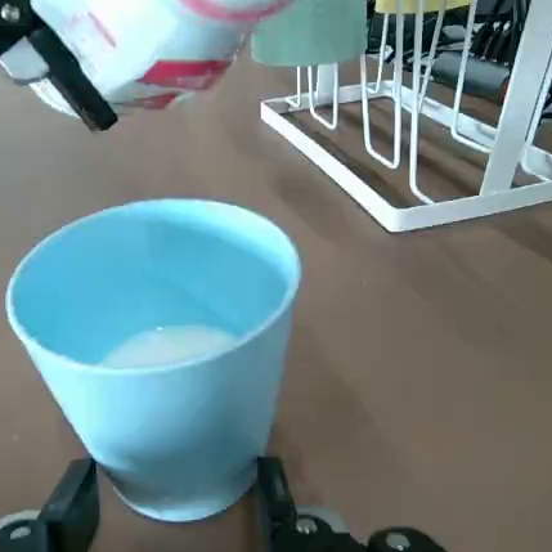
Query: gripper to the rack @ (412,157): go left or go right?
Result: Pretty sure it's right.
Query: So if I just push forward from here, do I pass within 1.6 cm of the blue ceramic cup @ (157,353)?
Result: No
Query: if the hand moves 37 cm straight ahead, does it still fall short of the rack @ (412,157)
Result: No
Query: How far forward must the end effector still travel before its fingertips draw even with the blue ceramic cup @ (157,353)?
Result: 1.7 cm from the fingertips.
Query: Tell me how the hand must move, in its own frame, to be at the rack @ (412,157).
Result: Go 13.2 cm to the right, 12.4 cm up and 16.1 cm forward.
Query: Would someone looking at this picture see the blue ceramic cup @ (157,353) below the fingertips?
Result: No.
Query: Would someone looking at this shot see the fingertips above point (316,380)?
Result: No.
